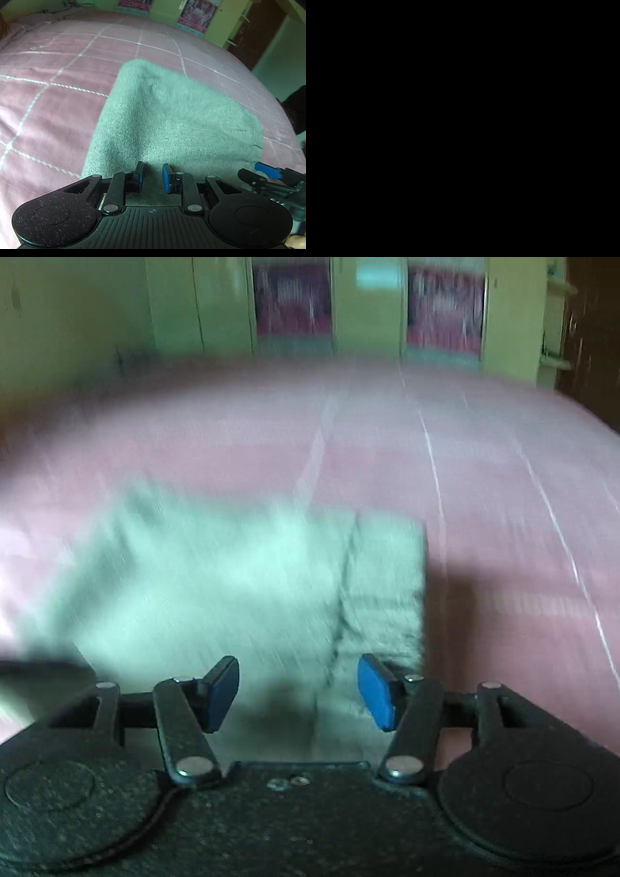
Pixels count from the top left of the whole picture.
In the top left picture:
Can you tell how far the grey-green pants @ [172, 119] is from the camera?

Around 20.9 centimeters

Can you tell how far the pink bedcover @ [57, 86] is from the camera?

Around 21.4 centimeters

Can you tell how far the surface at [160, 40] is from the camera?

Around 57.1 centimeters

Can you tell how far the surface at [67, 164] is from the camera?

Around 14.5 centimeters

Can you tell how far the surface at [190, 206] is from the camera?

Around 6.3 centimeters

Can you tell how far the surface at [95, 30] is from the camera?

Around 46.1 centimeters

